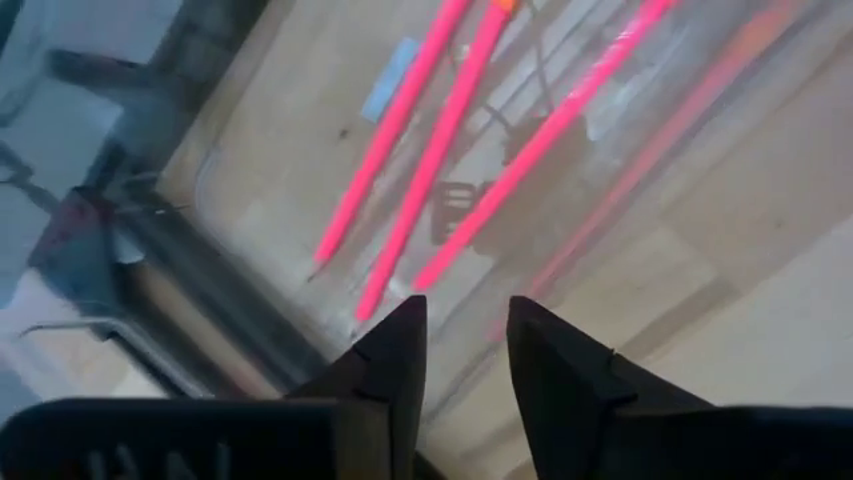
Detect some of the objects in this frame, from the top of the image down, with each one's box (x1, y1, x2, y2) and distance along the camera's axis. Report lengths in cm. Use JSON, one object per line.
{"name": "pink pencil", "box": [415, 0, 677, 289], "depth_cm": 18.4}
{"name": "pink pencil", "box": [315, 0, 470, 265], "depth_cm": 18.2}
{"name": "black metal frame", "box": [49, 0, 328, 399], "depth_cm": 22.6}
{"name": "pink pencil", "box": [356, 1, 513, 321], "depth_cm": 17.7}

